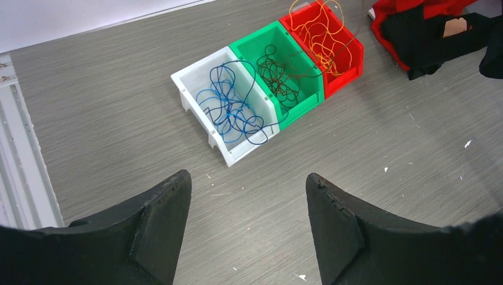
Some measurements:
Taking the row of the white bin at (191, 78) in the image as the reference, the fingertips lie below it.
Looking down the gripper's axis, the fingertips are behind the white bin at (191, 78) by 30.2 centimeters.
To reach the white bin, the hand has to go left.
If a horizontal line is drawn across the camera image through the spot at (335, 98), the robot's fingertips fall below it.
